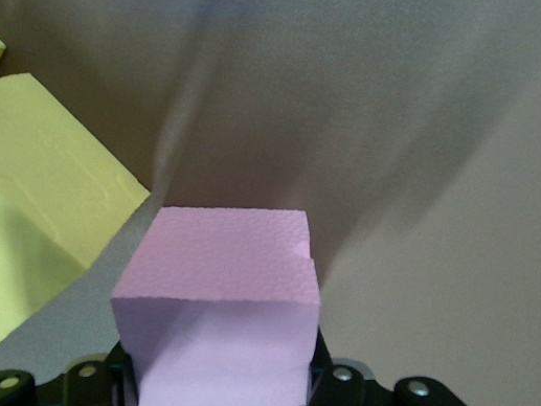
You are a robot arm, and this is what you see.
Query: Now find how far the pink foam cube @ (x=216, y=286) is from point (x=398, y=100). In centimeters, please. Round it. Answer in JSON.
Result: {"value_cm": 9}
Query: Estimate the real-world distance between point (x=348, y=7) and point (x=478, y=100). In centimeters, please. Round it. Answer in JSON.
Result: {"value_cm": 6}
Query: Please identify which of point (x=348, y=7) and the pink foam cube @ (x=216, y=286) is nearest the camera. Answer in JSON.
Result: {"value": "pink foam cube @ (x=216, y=286)"}
